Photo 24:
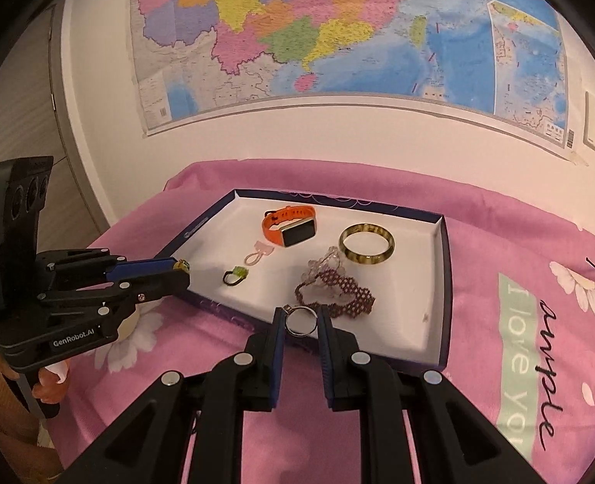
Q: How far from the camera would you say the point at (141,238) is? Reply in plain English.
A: Depth: 34.2cm.
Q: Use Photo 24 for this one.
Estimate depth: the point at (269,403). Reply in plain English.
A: Approximately 6.4cm.
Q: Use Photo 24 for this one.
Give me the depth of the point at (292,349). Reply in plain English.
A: I'd say 17.3cm.
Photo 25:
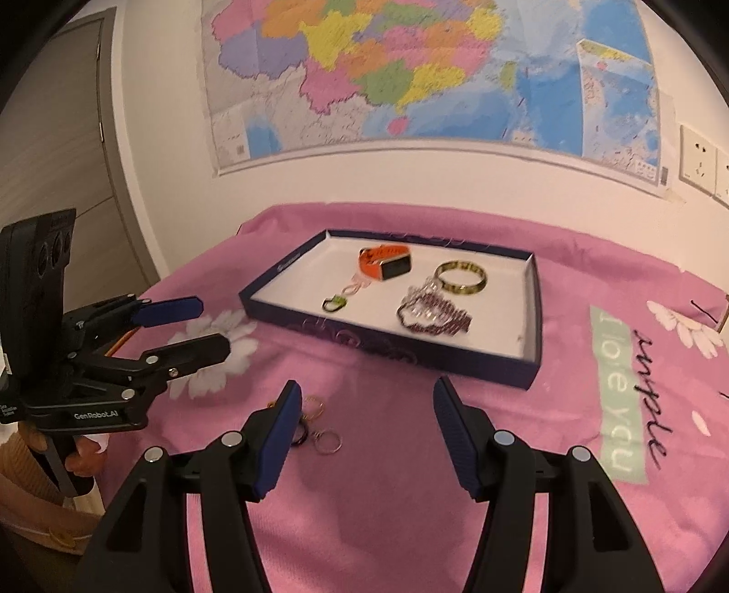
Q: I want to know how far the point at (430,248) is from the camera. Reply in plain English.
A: The depth is 35.2cm.
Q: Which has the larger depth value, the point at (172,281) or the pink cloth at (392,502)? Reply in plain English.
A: The point at (172,281), I'd say.
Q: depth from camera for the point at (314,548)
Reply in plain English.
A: Estimated at 11.7cm.
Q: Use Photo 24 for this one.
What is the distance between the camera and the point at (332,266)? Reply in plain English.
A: Approximately 21.8cm.
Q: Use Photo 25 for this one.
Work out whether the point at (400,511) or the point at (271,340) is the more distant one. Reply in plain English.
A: The point at (271,340).
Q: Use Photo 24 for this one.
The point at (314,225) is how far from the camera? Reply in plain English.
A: Its depth is about 27.2cm.
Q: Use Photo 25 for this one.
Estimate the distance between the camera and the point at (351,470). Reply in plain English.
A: Approximately 15.9cm.
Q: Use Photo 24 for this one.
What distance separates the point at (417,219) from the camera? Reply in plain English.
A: Estimated at 25.6cm.
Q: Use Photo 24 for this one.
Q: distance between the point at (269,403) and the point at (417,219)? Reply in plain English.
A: 25.8cm
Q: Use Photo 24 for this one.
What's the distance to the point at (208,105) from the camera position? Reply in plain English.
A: It's roughly 40.2cm from the lens.
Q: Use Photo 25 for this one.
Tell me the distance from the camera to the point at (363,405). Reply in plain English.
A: Approximately 19.9cm.
